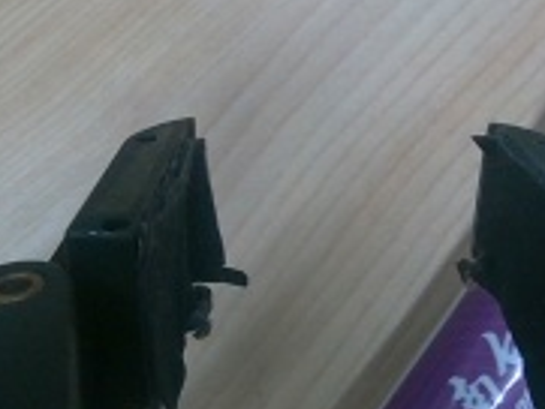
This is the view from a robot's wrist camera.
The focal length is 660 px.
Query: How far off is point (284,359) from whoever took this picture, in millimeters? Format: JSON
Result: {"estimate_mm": 161}
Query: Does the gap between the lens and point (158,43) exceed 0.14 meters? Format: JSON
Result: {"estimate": true}
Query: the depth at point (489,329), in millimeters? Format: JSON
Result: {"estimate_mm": 135}
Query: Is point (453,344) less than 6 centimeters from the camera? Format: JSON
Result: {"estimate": false}
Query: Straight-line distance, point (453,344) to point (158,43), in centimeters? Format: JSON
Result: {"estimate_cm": 11.2}
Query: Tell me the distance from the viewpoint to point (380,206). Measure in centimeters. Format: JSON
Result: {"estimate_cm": 16.9}
